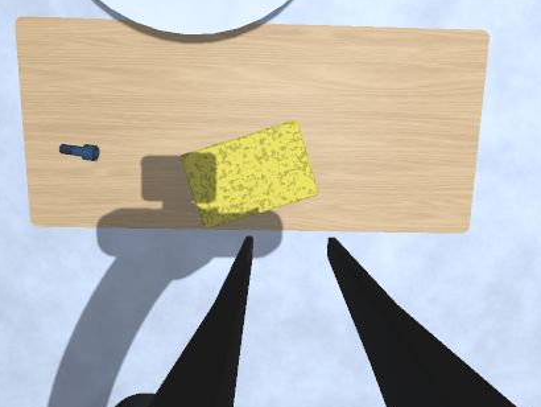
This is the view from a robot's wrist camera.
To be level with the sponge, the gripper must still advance 149 mm.
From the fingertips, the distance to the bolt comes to 259 mm.
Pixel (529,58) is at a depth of 312 mm.
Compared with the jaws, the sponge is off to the left.
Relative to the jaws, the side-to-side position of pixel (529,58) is 246 mm to the right.
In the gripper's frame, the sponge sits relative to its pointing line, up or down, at 11 mm up.
